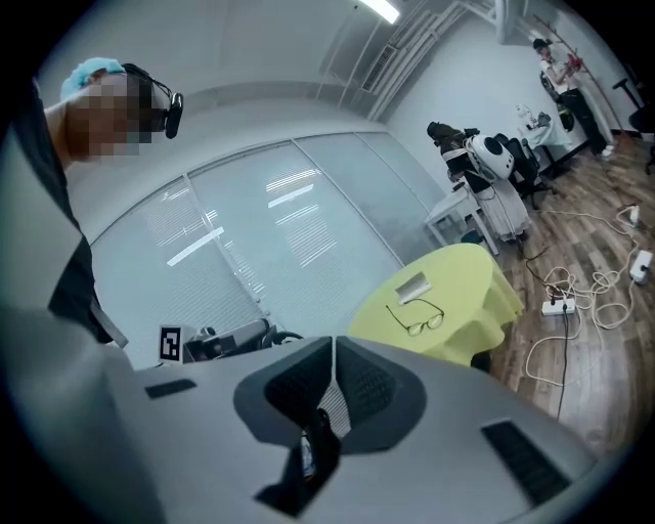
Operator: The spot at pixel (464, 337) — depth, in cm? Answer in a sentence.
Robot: The spot at pixel (464, 337) sits 31.4 centimeters from the camera.
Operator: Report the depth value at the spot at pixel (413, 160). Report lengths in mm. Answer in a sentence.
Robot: Along the camera's viewing axis, the spot at pixel (413, 160) is 2418 millimeters out.
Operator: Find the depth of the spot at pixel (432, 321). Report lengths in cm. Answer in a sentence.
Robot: The camera sees the spot at pixel (432, 321) at a depth of 42.2 centimeters.
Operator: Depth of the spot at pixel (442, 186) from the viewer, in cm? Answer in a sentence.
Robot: The spot at pixel (442, 186) lies at roughly 240.6 centimeters from the camera.
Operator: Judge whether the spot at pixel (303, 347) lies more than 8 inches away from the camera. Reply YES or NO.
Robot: NO
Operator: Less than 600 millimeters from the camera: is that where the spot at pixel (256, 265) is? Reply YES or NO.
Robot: NO
